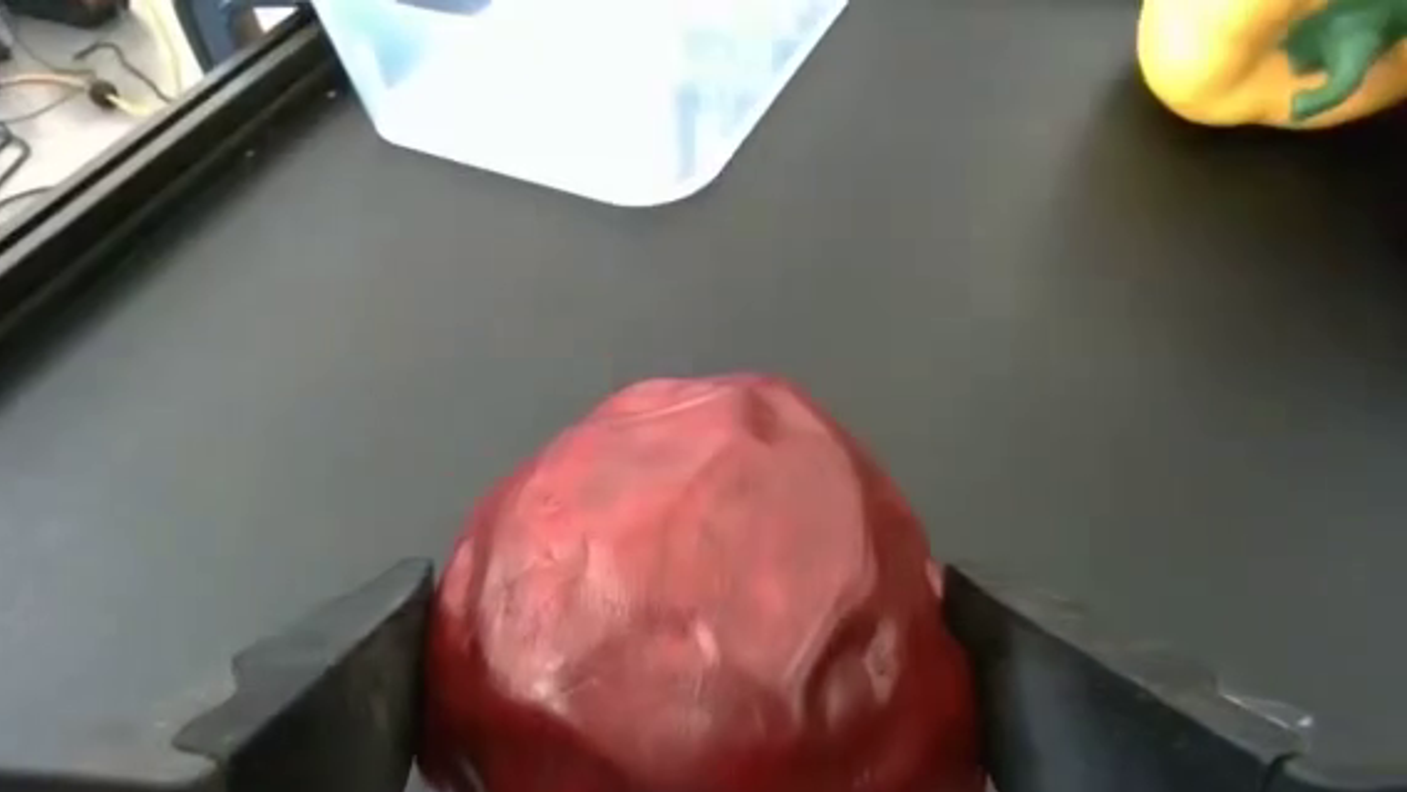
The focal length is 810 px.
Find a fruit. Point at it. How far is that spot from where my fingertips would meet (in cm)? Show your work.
Where the fingertips would meet: pixel (694, 594), depth ≈ 11.0 cm
Fruit: pixel (701, 609), depth ≈ 7.8 cm
Ahead = object depth - fingertip depth = 7.8 - 11.0 = -3.2 cm
Right of the fingertips ≈ -0.2 cm
Down from the fingertips ≈ -0.4 cm
Distance = √(ahead² + right² + down²) = √((-3.2)² + (-0.2)² + (-0.4)²) = 3.2 cm
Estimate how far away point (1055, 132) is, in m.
0.217
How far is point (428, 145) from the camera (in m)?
0.240
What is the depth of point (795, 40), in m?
0.245
